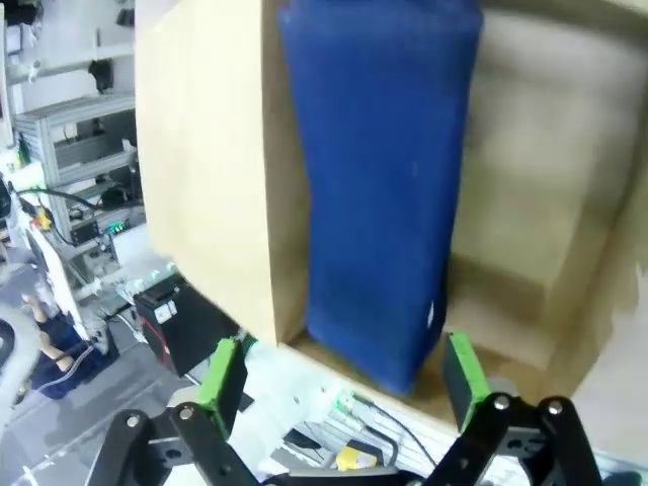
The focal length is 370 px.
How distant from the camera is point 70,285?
148.4cm

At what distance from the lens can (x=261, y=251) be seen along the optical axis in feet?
0.701

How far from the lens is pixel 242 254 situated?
23.0 cm

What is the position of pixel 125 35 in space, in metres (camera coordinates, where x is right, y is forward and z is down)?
(-1.253, 1.772, -1.337)

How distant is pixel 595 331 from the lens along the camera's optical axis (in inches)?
5.22

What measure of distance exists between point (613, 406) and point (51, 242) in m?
2.003

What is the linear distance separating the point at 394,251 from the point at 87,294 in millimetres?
1966

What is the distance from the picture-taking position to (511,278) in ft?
0.712

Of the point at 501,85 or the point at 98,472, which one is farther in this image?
the point at 501,85

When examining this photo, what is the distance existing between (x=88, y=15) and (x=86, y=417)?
3.425 meters

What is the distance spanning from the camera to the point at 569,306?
199 millimetres

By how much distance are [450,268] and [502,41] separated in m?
0.152

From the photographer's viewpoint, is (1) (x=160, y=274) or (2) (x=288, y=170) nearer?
(2) (x=288, y=170)

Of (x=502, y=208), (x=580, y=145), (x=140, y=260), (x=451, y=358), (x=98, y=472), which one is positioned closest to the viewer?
(x=98, y=472)

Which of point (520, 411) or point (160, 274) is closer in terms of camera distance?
point (520, 411)

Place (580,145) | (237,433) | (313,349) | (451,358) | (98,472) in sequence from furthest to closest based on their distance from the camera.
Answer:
(237,433) → (313,349) → (580,145) → (451,358) → (98,472)

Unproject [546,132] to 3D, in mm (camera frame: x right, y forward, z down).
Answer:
(123, 169, -65)

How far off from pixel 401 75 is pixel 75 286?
204.9cm

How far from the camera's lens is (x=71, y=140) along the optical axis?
1906 millimetres

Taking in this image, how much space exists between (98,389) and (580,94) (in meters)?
3.878

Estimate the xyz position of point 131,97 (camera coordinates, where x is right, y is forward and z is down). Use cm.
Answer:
(-96.2, 152.7, -75.1)

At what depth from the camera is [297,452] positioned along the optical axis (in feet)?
2.558

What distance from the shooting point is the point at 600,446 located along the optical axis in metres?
0.213
